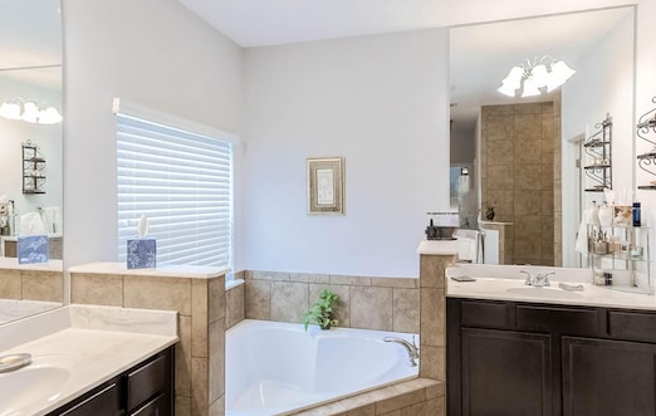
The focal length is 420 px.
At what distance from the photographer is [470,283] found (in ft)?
9.46

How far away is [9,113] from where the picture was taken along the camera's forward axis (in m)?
1.71

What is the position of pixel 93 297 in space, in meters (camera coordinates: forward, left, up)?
(1.95, 1.11, -0.42)

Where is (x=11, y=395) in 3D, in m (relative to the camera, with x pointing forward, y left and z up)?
(1.44, 1.11, -0.66)

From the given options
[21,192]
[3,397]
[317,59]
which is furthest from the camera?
[317,59]

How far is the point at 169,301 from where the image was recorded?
1.85 m

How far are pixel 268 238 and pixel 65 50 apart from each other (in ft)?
6.65

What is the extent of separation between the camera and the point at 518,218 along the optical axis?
3.07 metres

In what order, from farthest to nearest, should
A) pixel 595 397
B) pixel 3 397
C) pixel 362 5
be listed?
pixel 362 5, pixel 595 397, pixel 3 397

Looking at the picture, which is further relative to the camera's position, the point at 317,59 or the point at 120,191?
the point at 317,59

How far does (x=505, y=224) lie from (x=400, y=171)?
2.85ft

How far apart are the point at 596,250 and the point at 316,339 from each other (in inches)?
80.7

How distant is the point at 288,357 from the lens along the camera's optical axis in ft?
10.4

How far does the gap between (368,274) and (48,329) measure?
216 centimetres

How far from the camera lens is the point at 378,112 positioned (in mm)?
3303

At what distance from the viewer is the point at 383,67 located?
3.29m

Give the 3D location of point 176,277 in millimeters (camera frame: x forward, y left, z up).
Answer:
(1839, 674, -309)

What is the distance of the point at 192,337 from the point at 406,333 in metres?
1.82

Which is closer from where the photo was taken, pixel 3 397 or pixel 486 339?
pixel 3 397

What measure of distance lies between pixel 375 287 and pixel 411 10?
6.58 ft

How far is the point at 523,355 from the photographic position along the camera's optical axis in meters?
2.44

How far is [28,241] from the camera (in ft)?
5.93

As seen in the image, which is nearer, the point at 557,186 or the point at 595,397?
the point at 595,397
